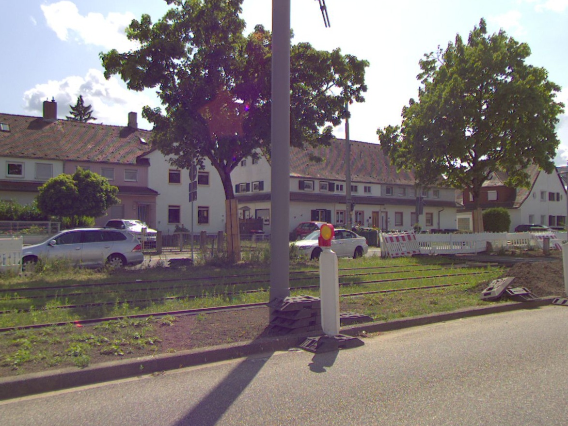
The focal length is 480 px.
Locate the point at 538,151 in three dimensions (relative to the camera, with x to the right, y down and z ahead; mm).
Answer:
(13603, -3220, 27945)

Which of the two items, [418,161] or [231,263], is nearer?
[231,263]

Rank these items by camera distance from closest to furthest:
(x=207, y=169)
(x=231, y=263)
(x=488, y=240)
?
(x=231, y=263) < (x=488, y=240) < (x=207, y=169)

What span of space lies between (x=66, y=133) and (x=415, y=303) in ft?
101

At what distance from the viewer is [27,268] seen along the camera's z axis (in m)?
12.5

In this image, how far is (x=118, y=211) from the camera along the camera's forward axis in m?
32.8

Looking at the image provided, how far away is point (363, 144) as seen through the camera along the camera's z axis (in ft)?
179

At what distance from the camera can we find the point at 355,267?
16.4 m

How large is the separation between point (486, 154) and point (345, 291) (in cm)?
2076

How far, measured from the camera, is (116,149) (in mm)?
33860

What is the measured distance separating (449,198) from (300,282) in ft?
161

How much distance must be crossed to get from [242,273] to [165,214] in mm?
22557

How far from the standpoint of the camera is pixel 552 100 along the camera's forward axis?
28836 mm

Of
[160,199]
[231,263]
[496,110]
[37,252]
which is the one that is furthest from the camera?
[160,199]

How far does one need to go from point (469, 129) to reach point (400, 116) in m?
3.95

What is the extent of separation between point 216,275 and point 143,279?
2.20 meters

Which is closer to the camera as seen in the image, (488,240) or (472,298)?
(472,298)

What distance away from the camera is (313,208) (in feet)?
145

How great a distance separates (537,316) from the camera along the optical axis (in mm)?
8403

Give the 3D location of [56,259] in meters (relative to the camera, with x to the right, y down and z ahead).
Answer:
(-6.59, 1.29, 13.14)

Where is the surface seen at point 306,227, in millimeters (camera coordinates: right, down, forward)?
(1620, 1069, 37108)

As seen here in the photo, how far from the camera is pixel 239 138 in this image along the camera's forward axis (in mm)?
16169
